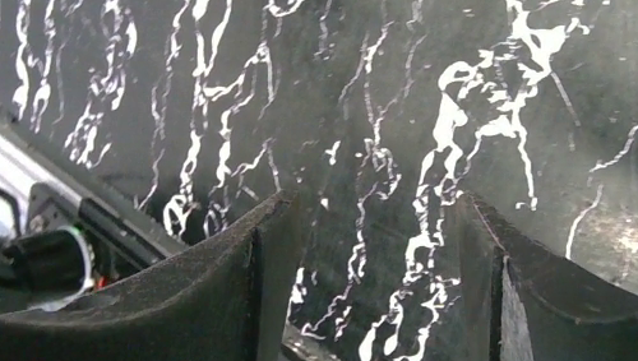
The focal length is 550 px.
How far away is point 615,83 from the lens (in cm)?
24.8

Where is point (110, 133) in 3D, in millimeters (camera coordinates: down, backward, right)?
(-43, -516, -180)

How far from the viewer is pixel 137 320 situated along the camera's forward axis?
66 millimetres

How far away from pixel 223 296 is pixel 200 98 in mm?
363

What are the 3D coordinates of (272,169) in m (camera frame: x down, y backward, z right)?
(-0.009, -0.398, -0.031)

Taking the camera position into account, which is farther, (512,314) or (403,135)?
(403,135)

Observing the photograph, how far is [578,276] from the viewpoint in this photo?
8.2 centimetres

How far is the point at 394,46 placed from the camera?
0.323 metres

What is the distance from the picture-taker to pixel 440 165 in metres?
0.315

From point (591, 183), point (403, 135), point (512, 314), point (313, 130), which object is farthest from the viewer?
point (313, 130)

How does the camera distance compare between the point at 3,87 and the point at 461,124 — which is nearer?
the point at 461,124

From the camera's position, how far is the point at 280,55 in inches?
14.96

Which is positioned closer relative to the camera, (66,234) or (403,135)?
(403,135)

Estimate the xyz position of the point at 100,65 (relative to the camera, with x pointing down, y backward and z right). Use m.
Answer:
(-0.102, -0.512, -0.189)

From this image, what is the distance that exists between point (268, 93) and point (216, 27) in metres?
0.070

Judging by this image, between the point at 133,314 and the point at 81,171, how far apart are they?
52.0 centimetres

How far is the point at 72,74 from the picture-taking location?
0.542m

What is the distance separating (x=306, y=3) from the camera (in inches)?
14.15

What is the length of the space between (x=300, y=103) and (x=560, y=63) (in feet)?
0.571

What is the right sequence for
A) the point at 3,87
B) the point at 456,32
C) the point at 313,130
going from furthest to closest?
the point at 3,87 > the point at 313,130 > the point at 456,32

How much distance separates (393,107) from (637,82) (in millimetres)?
138

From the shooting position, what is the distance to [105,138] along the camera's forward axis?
0.521 m

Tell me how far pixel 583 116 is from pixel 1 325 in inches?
10.55
